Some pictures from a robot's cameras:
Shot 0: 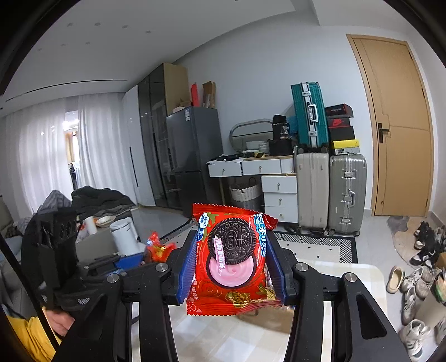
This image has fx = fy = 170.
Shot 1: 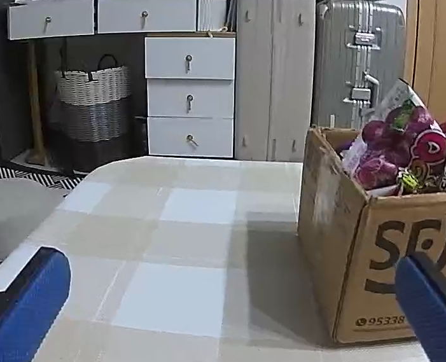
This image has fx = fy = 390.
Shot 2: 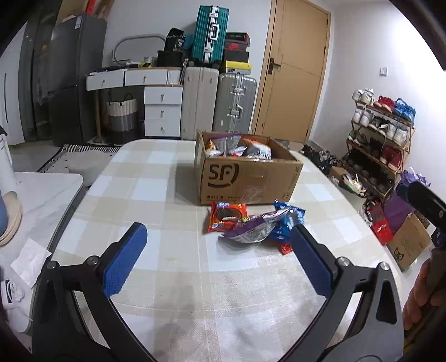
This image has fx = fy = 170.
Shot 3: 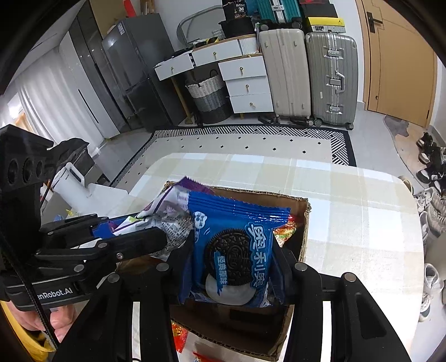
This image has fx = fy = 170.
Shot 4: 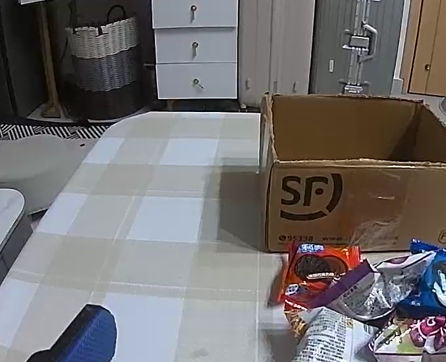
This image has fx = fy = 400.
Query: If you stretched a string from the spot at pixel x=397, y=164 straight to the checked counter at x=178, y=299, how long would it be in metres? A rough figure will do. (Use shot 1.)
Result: 0.2 m
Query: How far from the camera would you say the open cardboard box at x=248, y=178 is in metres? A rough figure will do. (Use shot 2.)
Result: 0.3 m
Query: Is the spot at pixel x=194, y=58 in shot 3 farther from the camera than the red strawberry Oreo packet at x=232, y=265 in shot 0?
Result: Yes
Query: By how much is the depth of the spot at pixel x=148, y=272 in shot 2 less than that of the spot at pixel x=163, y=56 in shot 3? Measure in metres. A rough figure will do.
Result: 1.1 m
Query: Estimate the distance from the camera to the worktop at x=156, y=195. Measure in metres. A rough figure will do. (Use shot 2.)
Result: 0.3 m
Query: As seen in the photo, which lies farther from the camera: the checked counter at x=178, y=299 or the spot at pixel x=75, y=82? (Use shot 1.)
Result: The spot at pixel x=75, y=82
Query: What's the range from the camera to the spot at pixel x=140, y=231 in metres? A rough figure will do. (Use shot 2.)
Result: 0.1 m
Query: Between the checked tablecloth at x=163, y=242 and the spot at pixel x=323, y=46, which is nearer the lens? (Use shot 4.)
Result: The checked tablecloth at x=163, y=242
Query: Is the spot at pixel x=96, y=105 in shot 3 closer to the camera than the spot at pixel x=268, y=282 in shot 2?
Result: No
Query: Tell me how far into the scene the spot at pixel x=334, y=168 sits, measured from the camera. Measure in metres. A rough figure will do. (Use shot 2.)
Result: 1.4 m
